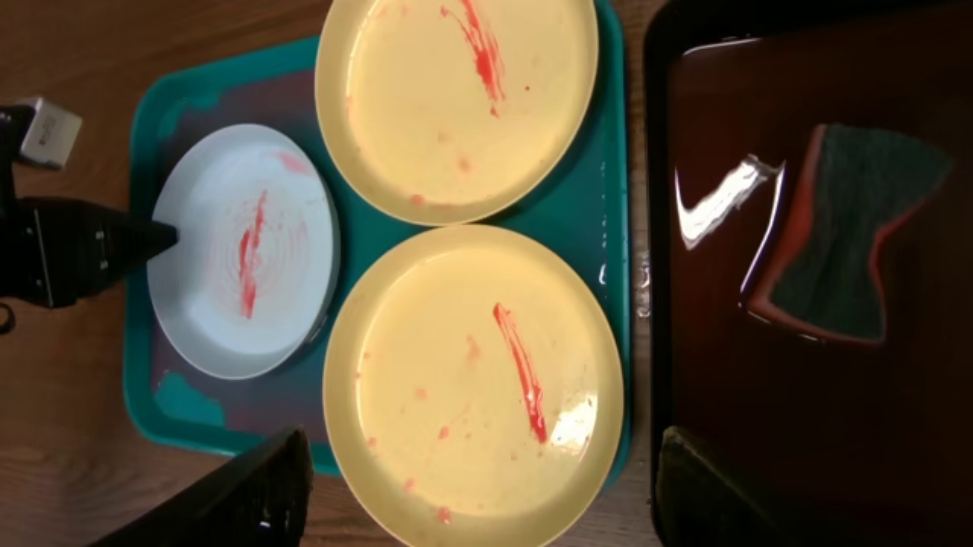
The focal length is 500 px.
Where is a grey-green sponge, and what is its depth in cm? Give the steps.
Position in the image: (844, 228)
Edges: (811, 338), (889, 131)
Apparent size = √((889 − 811)² + (338 − 131)²) = 221 px
Actual size ≈ 10.4 cm
Distance = focal length × actual size / apparent size = 500 × 10.4 / 221 = 23.5 cm
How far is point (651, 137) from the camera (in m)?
0.265
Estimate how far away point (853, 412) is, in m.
0.230
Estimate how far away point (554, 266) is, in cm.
27.2
